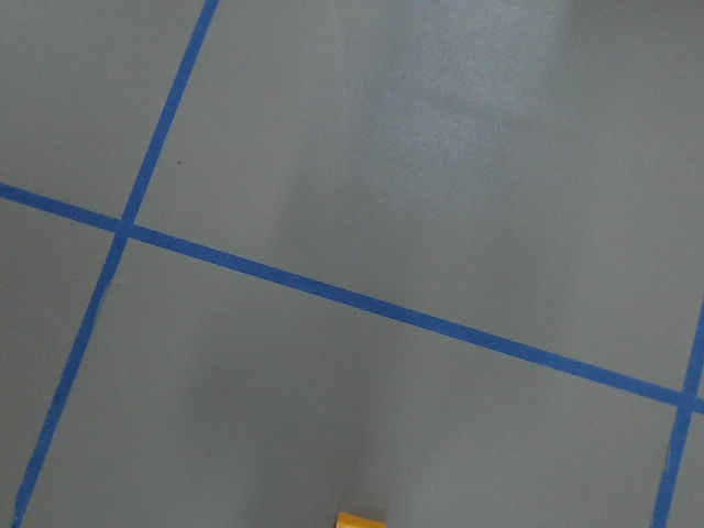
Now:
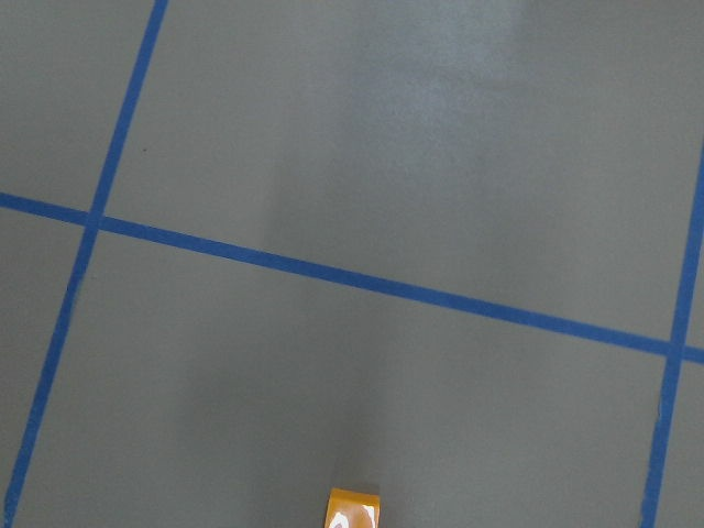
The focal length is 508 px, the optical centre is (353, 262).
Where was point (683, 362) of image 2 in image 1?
[694, 414]
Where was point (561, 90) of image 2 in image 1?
[591, 135]
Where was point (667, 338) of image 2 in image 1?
[678, 388]
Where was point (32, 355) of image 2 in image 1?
[54, 356]
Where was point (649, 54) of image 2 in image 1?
[680, 105]
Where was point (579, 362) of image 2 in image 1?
[590, 405]
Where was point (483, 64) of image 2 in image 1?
[516, 103]
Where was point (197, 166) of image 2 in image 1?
[228, 183]
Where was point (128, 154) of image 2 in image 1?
[162, 166]
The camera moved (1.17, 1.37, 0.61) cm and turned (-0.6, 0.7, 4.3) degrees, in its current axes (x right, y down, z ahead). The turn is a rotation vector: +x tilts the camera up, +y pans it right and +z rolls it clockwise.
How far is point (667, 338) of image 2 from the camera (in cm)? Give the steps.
In image 1: (678, 388)
Lens distortion: small
Without the rotation = (678, 388) rotated by (0.6, -0.7, -4.3) degrees = (677, 357)
Parallax in y = 357 - 338 = 19 px
Pixels from centre = 357 - 262 = 95 px
Depth = (focal length · move down - pixels from centre · move ahead) / parallax = (508 · 1.37 - 95 · 0.61) / 19 = (695.96 - 57.95) / 19 = 638.01 / 19 = 33.6 cm
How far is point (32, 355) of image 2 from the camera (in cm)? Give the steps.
In image 1: (54, 356)
Lens distortion: small
Without the rotation = (54, 356) rotated by (0.6, -0.7, -4.3) degrees = (54, 374)
Parallax in x = 54 - 32 = 22 px
Pixels from centre = 54 - 353 = -299 px
Depth = (focal length · move right - pixels from centre · move ahead) / parallax = (508 · 1.17 - (-299) · 0.61) / 22 = (594.36 - (-182.39)) / 22 = 776.75 / 22 = 35.3 cm
